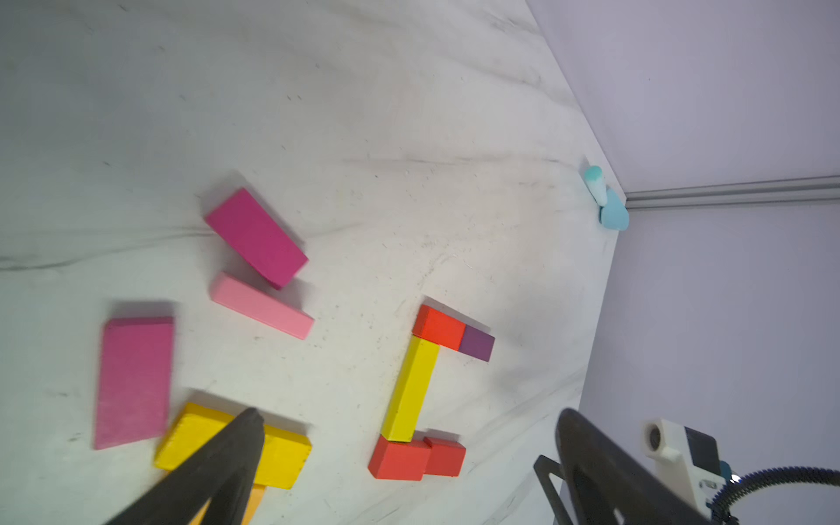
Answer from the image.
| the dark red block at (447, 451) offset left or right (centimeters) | right 4 |
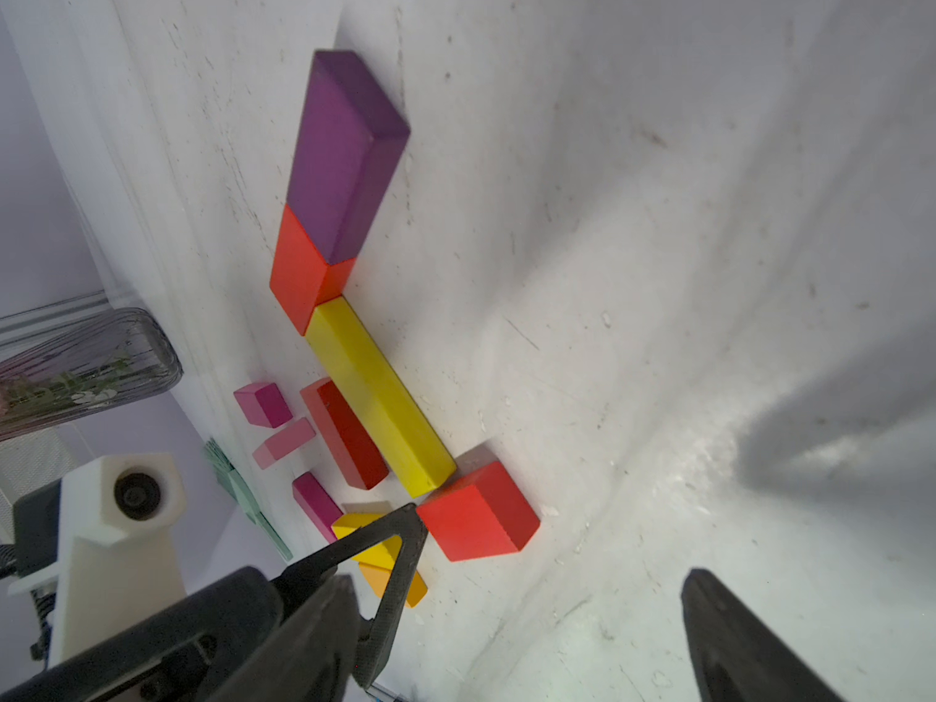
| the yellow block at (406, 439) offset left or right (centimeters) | left 5 |
